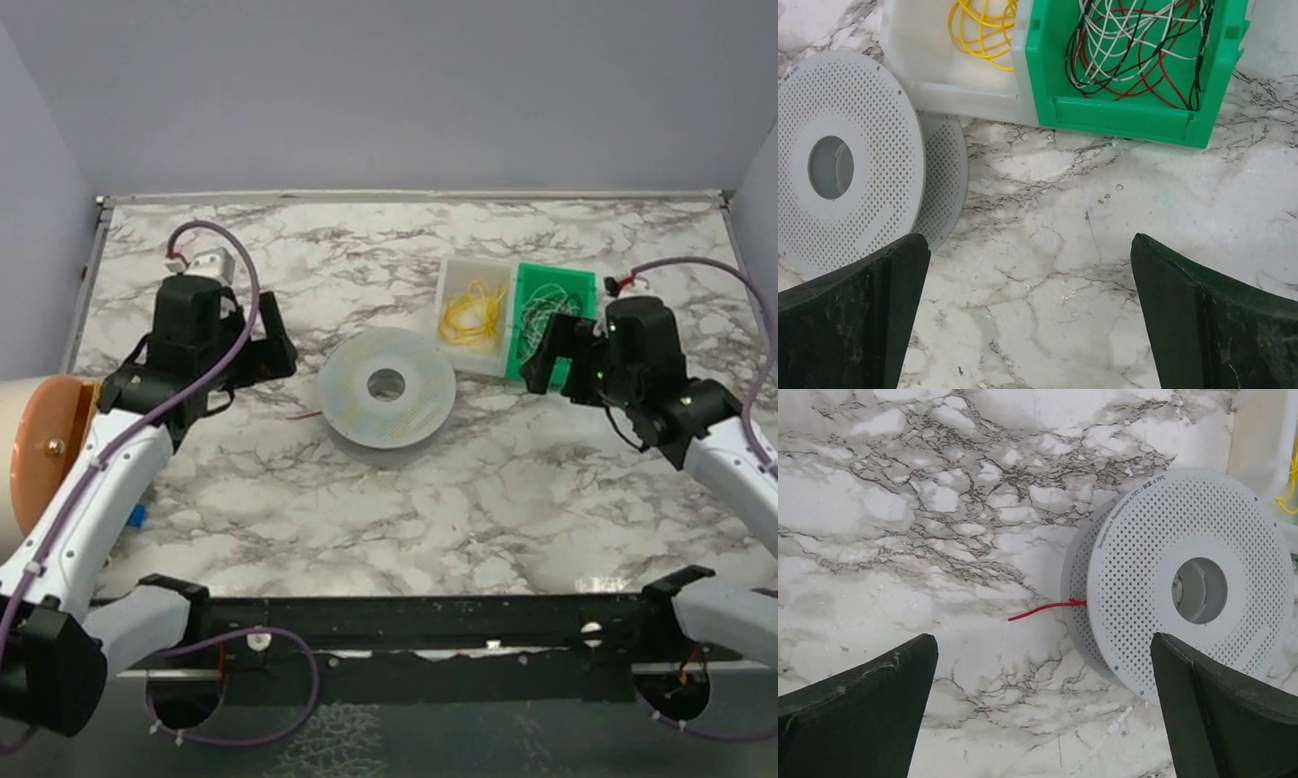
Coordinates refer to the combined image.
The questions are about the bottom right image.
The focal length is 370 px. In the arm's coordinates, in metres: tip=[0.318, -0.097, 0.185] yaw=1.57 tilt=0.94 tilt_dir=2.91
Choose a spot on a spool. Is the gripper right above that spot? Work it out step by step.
Spool: at (1132, 557)
Spot straight below the gripper: (992, 624)
Error right in the picture: about 0.096 m
Error up in the picture: about 0.052 m
Picture right, in the arm's axes = (cos(yaw), sin(yaw)) = (cos(1.57), sin(1.57)) = (0.001, 1.000)
Picture up, in the arm's axes = (-sin(yaw), cos(yaw)) = (-1.000, 0.001)
Move = error right * picture right + error up * picture up = 0.096 * (0.001, 1.000) + 0.052 * (-1.000, 0.001) = (-0.052, 0.096) m
New position = tip + move = (0.318, -0.097) + (-0.052, 0.096) = (0.266, -0.001) m
Distance to move = sqrt((-0.052)^2 + 0.096^2) = 0.109 m
Lined up (within 0.02 m)? 0.109 >= 0.02, so no
